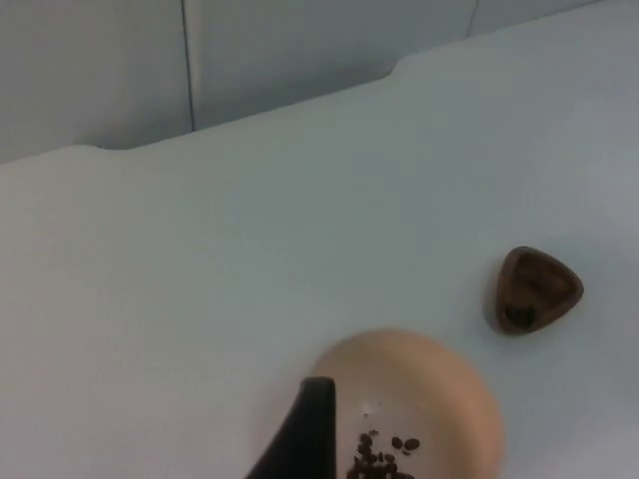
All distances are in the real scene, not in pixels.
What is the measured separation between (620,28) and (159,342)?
0.795 m

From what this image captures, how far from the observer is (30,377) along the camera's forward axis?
487mm

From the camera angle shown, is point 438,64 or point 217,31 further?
point 438,64

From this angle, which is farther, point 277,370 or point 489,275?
point 489,275

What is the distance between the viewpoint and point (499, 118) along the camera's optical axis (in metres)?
0.744

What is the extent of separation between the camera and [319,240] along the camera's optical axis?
0.602 metres

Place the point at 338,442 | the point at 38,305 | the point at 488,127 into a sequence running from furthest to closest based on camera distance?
the point at 488,127 > the point at 38,305 > the point at 338,442

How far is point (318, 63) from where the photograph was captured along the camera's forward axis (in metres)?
0.739

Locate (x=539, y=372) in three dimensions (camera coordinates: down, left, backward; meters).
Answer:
(0.107, -0.189, -0.538)

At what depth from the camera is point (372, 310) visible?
55.9 centimetres

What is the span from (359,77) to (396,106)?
0.087 meters

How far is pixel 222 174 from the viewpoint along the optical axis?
641 mm

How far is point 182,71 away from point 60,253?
0.744ft

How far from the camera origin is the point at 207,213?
0.608 m

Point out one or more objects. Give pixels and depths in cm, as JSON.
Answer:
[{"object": "cup", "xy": [534, 289], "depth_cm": 58.8}, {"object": "bowl", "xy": [449, 390], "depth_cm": 47.5}, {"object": "beans", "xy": [379, 460], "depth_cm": 47.4}]

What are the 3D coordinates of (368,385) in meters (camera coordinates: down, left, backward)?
(0.110, -0.037, -0.498)

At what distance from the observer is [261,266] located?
22.66 inches

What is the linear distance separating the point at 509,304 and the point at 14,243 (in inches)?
17.86
